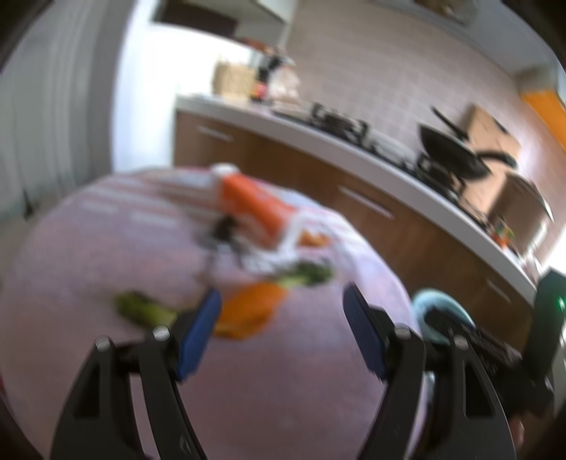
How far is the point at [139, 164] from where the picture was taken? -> About 59.6cm.
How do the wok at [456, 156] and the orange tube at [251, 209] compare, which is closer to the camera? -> That would be the orange tube.
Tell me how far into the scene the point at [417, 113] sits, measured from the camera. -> About 72.6cm.
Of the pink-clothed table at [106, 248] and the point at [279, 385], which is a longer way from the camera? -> I think the pink-clothed table at [106, 248].
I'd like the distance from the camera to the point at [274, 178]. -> Approximately 57.2cm.
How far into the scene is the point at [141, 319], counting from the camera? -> About 14.5cm from the camera.
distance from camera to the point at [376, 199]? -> The camera is 47.0cm from the point at [376, 199].
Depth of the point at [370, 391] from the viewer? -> About 16.8cm.
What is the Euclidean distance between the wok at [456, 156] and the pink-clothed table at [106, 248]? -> approx 78.2cm
